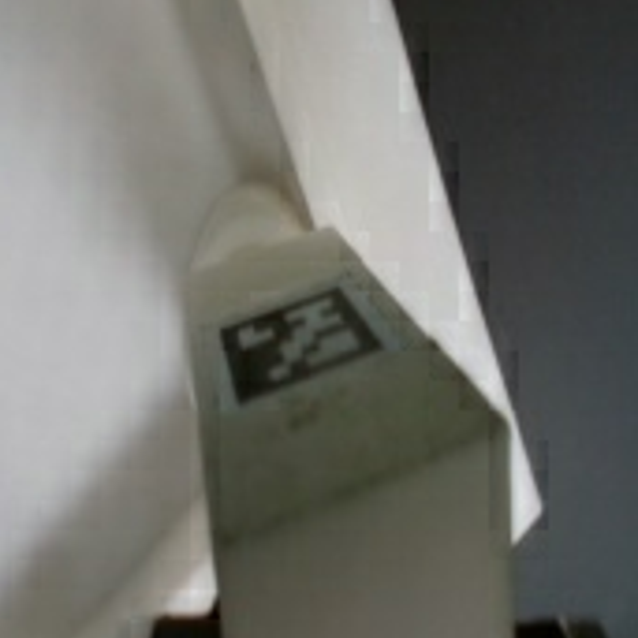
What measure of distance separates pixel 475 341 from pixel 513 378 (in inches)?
1.61

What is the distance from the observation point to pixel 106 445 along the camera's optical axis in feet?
0.515

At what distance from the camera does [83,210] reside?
0.481 feet

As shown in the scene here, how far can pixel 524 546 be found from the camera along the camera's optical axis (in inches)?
7.06

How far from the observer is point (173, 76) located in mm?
143

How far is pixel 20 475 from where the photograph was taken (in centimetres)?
15.6

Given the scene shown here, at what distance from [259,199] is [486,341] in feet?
0.191

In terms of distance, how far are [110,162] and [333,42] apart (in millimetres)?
60

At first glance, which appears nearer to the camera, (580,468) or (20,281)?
(20,281)

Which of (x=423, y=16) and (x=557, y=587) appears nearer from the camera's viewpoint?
(x=423, y=16)

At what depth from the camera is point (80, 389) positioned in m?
0.154

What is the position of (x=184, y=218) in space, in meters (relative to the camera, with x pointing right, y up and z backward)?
(-0.034, 0.014, -0.149)

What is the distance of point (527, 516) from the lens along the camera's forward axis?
0.473ft

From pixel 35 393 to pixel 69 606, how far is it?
3.6 cm

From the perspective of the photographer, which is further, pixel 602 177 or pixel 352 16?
pixel 602 177

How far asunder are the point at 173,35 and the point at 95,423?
6.1 centimetres

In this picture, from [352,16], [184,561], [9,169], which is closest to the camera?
[352,16]

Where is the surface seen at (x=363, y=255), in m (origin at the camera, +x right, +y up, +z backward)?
(0.010, 0.008, -0.129)

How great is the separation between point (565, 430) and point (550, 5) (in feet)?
0.224

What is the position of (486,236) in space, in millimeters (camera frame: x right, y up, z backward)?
(46, 13, -162)

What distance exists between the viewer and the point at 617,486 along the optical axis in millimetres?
179

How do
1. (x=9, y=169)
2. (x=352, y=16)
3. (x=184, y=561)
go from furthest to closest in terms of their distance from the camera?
(x=184, y=561) → (x=9, y=169) → (x=352, y=16)

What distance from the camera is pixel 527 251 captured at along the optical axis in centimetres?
16.4
